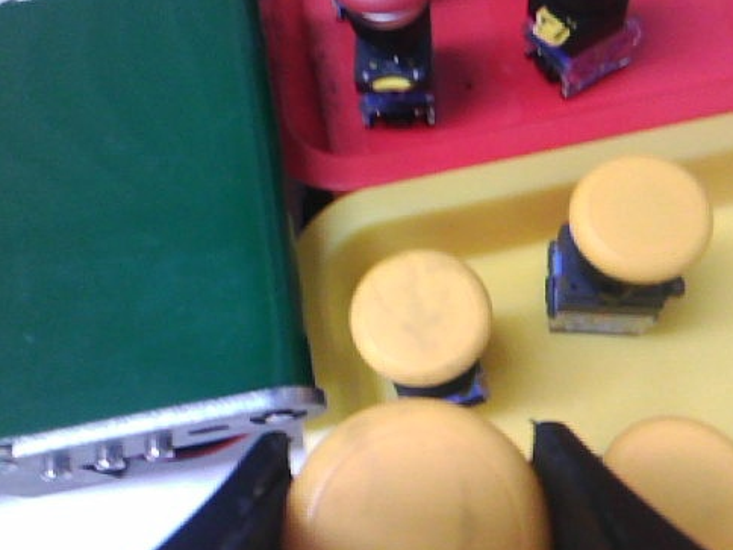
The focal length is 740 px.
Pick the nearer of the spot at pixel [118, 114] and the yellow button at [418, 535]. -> It looks like the yellow button at [418, 535] is nearer.
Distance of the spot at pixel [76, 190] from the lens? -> Around 236 millimetres.
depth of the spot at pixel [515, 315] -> The depth is 274 millimetres.
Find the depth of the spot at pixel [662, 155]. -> I'd estimate 259 millimetres.
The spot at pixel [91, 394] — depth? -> It's roughly 211 millimetres from the lens.
